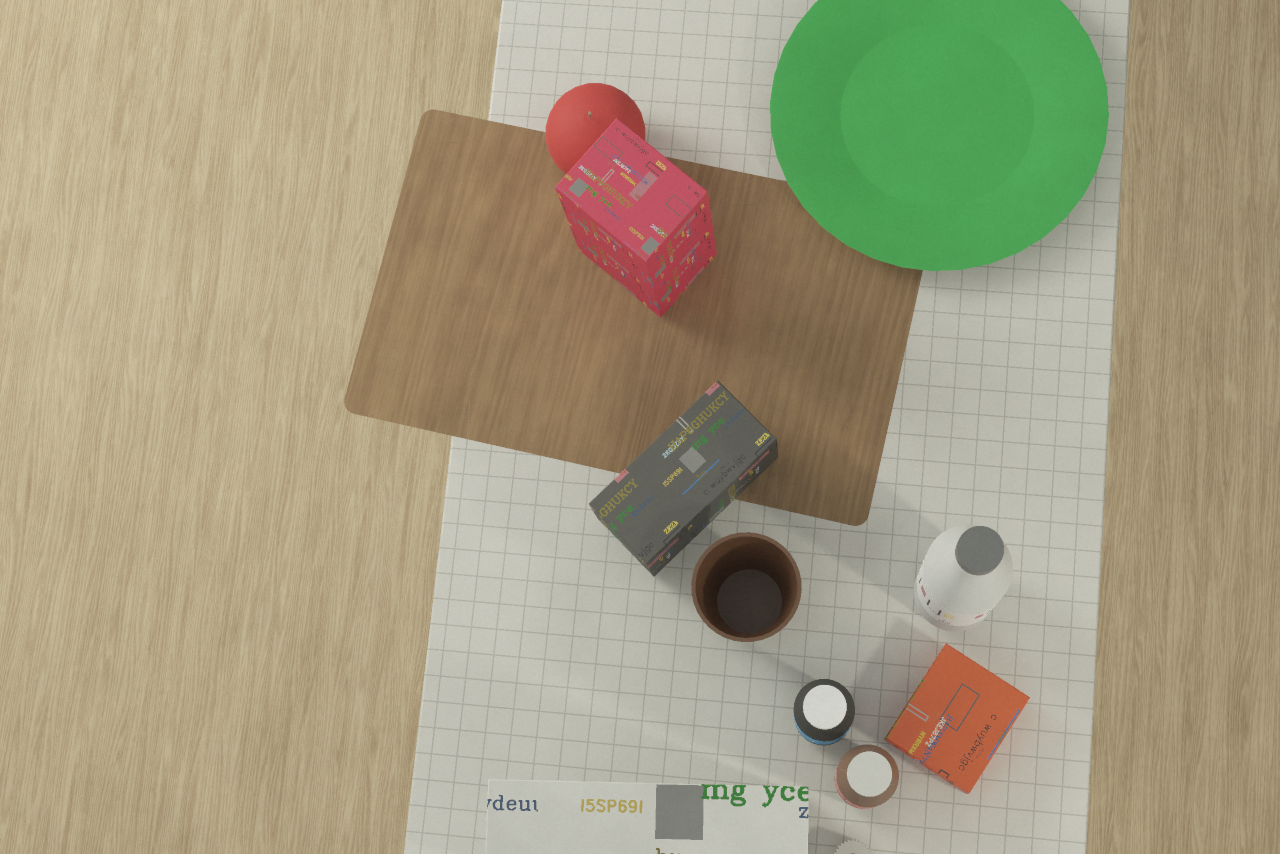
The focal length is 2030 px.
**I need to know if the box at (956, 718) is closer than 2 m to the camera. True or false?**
True

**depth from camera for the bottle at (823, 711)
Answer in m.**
1.40 m

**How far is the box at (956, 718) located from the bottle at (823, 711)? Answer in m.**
0.13 m

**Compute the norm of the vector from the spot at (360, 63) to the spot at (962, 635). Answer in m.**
1.11 m

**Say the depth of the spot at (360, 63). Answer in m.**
2.29 m

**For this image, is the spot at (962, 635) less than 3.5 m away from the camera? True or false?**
True

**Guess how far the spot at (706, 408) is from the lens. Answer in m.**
1.49 m

